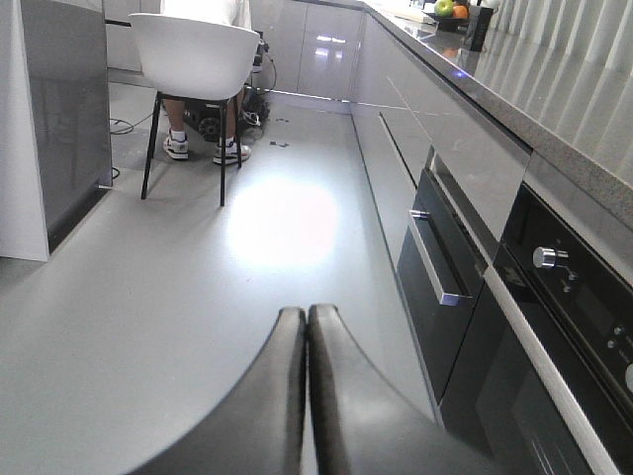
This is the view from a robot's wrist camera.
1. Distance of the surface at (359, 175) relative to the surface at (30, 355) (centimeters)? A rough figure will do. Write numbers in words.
One hundred ninety-one centimetres.
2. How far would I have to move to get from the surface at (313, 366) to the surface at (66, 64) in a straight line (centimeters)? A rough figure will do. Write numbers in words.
One hundred eighty-four centimetres.
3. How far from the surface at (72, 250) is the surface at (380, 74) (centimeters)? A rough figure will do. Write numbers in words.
One hundred seventy-one centimetres.
